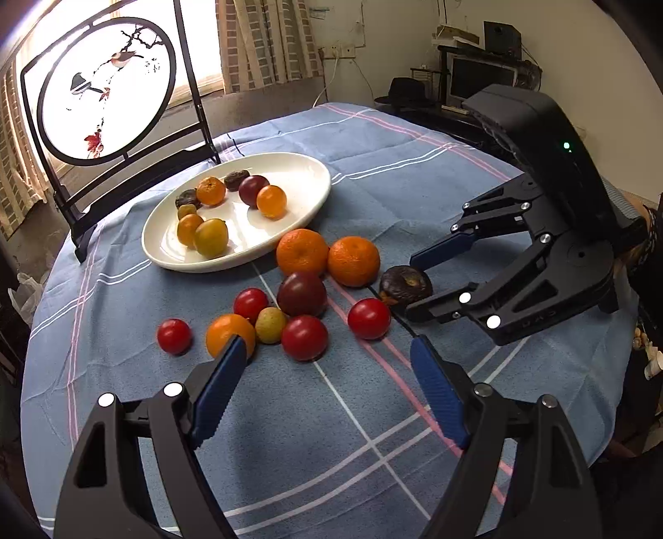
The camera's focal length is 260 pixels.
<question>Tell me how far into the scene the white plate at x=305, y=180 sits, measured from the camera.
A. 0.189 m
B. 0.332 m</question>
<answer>B</answer>
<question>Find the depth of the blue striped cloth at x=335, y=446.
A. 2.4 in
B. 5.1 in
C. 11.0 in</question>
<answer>B</answer>
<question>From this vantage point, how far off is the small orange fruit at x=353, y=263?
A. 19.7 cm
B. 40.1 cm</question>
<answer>A</answer>
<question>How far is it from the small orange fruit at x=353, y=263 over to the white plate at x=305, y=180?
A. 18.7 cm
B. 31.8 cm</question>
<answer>A</answer>
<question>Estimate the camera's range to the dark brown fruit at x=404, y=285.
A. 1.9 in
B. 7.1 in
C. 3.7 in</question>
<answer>B</answer>
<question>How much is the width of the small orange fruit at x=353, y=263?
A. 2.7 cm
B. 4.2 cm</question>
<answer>B</answer>
